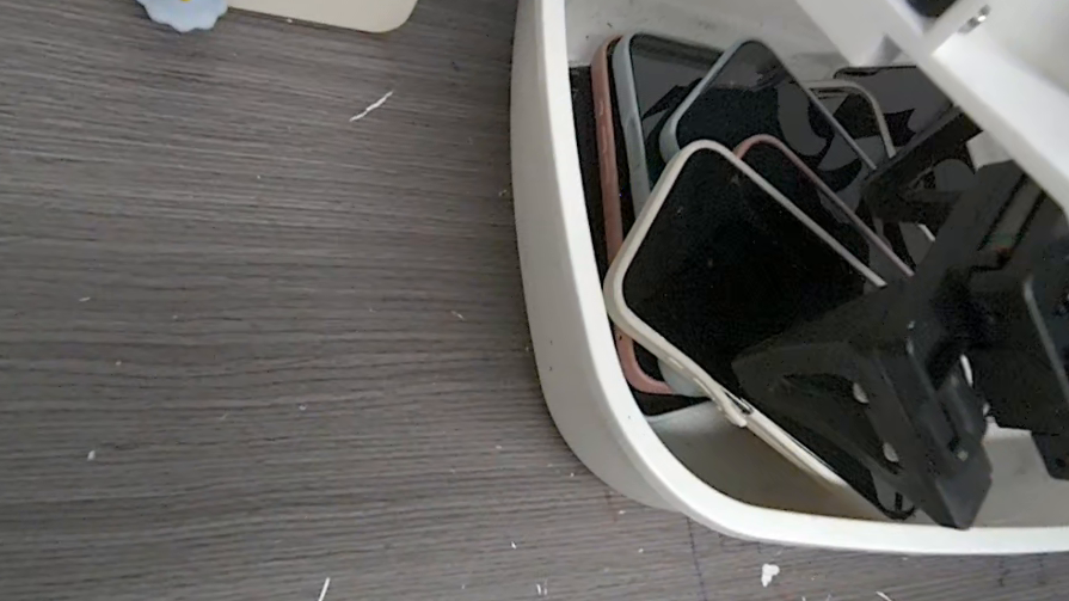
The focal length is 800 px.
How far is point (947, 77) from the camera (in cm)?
18.8
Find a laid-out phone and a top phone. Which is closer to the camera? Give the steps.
Laid-out phone: pixel (727, 267), depth ≈ 29.6 cm
Top phone: pixel (751, 97), depth ≈ 33.7 cm
Comparison: 29.6 < 33.7
Closer: laid-out phone
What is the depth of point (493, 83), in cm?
34.5
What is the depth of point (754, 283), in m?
0.296
